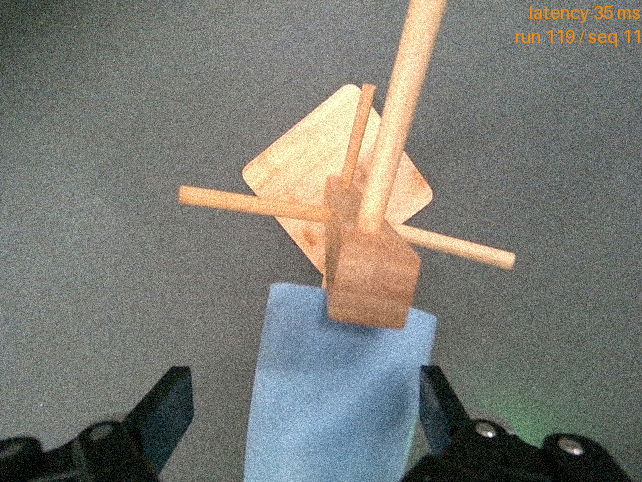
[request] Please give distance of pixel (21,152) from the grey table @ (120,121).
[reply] 0.120 meters.
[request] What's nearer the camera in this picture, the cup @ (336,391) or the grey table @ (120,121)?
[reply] The cup.
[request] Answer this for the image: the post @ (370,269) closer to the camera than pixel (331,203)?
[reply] Yes.
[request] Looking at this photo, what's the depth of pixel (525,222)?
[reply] 0.458 meters.
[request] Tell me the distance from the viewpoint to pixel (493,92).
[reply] 0.424 meters.
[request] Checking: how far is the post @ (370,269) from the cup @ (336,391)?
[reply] 0.059 meters.
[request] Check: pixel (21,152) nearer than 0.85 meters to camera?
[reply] Yes.
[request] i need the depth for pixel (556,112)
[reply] 0.430 meters.
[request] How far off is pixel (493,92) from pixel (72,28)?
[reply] 0.453 meters.
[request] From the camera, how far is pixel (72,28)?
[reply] 0.403 meters.
